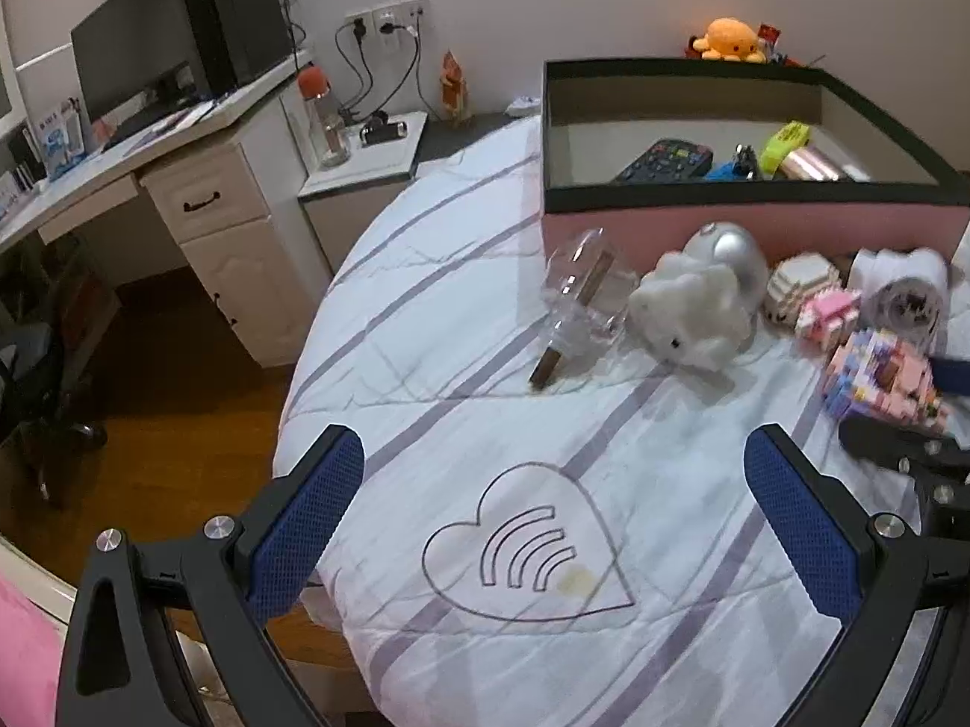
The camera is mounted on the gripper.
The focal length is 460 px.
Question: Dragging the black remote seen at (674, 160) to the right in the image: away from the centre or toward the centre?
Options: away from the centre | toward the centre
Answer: away from the centre

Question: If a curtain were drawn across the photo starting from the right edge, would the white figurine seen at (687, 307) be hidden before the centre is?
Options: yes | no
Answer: yes

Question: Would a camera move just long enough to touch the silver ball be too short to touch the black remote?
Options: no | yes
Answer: yes

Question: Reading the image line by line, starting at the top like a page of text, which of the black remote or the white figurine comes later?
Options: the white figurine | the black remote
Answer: the white figurine

